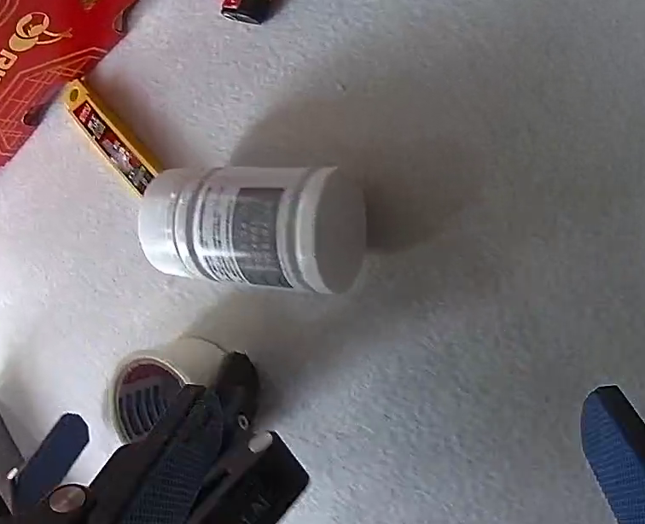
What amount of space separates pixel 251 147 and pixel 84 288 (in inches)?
4.57

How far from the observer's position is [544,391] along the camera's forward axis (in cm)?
15.8

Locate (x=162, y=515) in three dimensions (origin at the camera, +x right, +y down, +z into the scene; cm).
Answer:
(-3.1, 4.6, 8.7)

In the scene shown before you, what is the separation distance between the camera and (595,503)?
15.1cm

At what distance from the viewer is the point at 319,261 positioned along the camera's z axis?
0.148 meters

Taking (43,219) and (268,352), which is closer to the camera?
(268,352)

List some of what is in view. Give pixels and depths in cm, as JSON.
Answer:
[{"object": "bottle", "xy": [251, 229], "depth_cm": 15.3}, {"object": "tape", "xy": [157, 383], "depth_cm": 18.4}]

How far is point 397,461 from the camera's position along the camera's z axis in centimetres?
18.0

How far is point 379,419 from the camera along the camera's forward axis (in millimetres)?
182

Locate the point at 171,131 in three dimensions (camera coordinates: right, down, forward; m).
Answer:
(-0.065, -0.054, 0.212)

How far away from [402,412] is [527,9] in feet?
0.477

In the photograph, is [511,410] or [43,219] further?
[43,219]

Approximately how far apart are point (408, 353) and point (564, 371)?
0.053 m

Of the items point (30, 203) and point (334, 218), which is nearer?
point (334, 218)

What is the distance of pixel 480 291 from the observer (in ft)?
0.540

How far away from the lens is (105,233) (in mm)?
232

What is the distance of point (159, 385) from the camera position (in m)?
0.183
